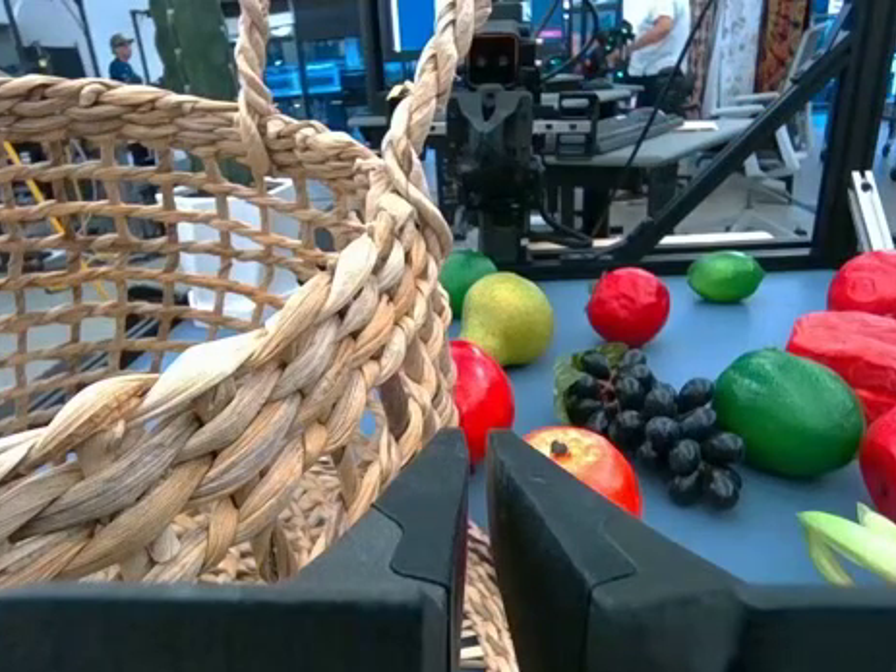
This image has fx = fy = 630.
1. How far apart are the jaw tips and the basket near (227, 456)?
~4.6 cm.
